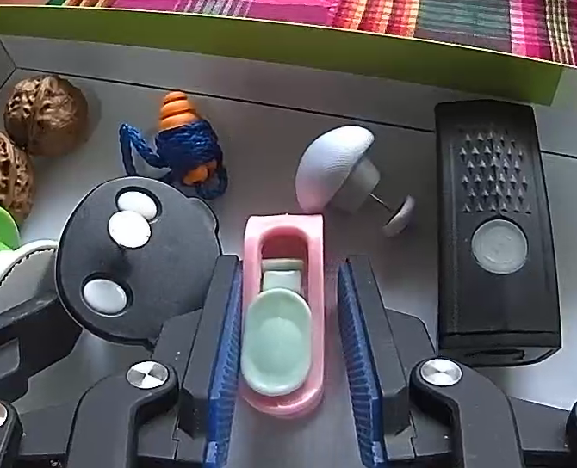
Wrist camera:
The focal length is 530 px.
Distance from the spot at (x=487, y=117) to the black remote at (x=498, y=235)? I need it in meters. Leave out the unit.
0.033
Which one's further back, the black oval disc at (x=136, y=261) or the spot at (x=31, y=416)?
black oval disc at (x=136, y=261)
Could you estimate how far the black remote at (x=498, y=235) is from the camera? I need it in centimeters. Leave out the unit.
11.2
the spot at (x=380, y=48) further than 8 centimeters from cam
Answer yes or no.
Yes
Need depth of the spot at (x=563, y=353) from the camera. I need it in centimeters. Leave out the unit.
11.8
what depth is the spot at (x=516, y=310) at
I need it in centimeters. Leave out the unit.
10.3
